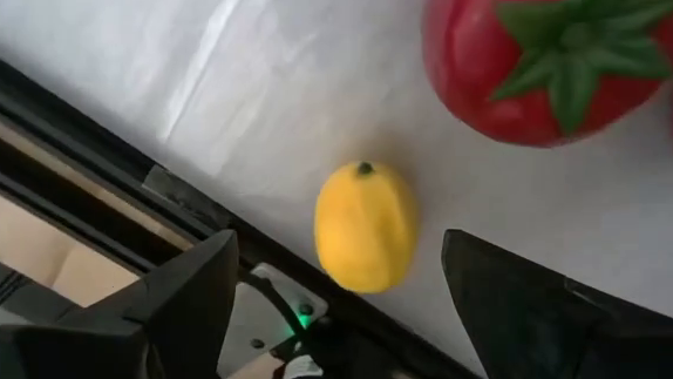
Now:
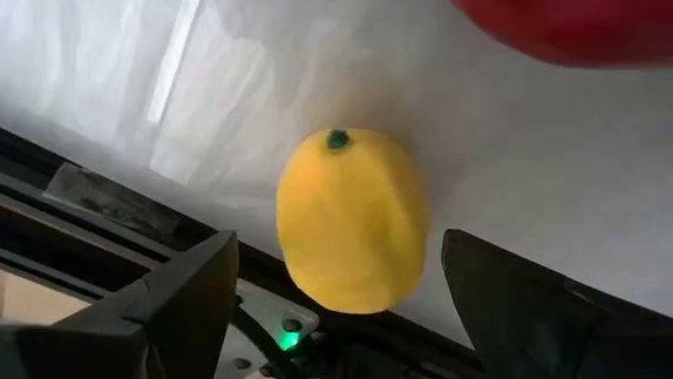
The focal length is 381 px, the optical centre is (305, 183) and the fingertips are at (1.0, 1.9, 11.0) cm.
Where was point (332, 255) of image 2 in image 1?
[350, 244]
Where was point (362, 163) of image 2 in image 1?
[380, 186]
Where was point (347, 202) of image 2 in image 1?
[367, 211]
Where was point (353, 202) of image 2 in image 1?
[371, 211]
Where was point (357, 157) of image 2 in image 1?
[376, 182]
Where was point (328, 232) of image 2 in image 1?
[350, 228]
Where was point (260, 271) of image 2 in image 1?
[283, 261]
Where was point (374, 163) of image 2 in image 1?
[387, 188]
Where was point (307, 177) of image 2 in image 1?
[343, 190]
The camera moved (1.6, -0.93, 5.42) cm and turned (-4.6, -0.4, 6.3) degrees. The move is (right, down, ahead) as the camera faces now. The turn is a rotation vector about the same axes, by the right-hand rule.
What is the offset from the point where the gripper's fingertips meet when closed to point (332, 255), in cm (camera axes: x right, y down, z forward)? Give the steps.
Same point in image 1: (350, 244)
Lens distortion: small
Corrected for the turn = (350, 244) rotated by (4.6, 0.4, -6.3) degrees = (357, 208)
Disparity in y = 208 − 255 = -47 px
Pixels from centre = 208 − 183 = 25 px
Depth = (focal length × move down − pixels from centre × move ahead) / disparity = (381 × (-0.93) − 25 × 5.42) / (-47) = (-354.33 − 135.5) / (-47) = -489.83 / (-47) = 10.4 cm
Right of the camera = (x − centre x) × depth / focal length = (332 − 305) × 10.4 / 381 = 0.7 cm
Down from the camera = (y − centre y) × depth / focal length = (255 − 183) × 10.4 / 381 = 2.0 cm
From the fingertips = (right, down, depth) − fingertips = (0.7, 2.0, 10.4) − (1.0, 1.9, 11.0) = (-0.3, 0.1, -0.6) cm
Would the fingertips close on that exact spot? yes
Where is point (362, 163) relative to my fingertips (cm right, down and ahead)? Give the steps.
Same point in image 1: (380, 186)
Lens distortion: small
Corrected for the turn = (380, 186) rotated by (4.6, 0.4, -6.3) degrees = (381, 147)
Disparity in x = 381 − 362 = 19 px
Pixels from centre = 381 − 305 = 76 px
Depth = (focal length × move right − pixels from centre × move ahead) / disparity = (381 × 1.6 − 76 × 5.42) / 19 = (609.6 − 411.92) / 19 = 197.68 / 19 = 10.4 cm
Right of the camera = (x − centre x) × depth / focal length = (362 − 305) × 10.4 / 381 = 1.6 cm
Down from the camera = (y − centre y) × depth / focal length = (163 − 183) × 10.4 / 381 = -0.5 cm
From the fingertips = (right, down, depth) − fingertips = (1.6, -0.5, 10.4) − (1.0, 1.9, 11.0) = (0.6, -2.4, -0.6) cm
Would the fingertips close on that exact spot? no
